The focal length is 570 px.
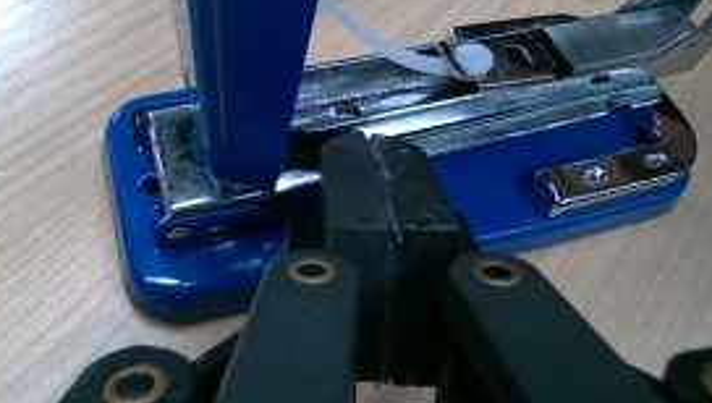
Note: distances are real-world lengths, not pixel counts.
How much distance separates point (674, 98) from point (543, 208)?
0.077m

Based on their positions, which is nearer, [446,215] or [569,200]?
[446,215]

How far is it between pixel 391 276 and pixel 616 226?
0.312 ft

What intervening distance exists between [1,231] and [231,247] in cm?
4.8

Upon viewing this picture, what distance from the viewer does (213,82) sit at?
0.248ft

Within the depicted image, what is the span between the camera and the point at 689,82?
176mm

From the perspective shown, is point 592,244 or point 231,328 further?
point 592,244

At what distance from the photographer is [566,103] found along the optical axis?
5.04 inches

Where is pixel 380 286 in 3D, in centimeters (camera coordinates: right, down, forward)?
(0.3, 0.9, 6.4)

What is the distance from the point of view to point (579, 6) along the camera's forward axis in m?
0.187

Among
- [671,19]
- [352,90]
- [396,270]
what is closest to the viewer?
[396,270]

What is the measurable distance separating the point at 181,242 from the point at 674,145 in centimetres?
11.4

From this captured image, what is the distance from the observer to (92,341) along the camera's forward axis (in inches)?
4.02

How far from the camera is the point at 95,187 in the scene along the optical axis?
4.66 inches

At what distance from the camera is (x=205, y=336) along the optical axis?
10.7cm

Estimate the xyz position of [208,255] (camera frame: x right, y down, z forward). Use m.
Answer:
(-0.028, 0.010, 0.105)

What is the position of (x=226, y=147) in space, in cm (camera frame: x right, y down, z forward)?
(-2.0, -0.8, 8.6)

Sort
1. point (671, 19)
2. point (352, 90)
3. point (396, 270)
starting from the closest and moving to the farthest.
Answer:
point (396, 270) < point (352, 90) < point (671, 19)

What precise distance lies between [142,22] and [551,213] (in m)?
0.112

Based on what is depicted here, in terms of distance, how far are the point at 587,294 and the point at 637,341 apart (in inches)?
0.52

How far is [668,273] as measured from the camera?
0.138m

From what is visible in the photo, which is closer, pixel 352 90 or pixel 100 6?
pixel 352 90

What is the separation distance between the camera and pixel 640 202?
5.32 inches
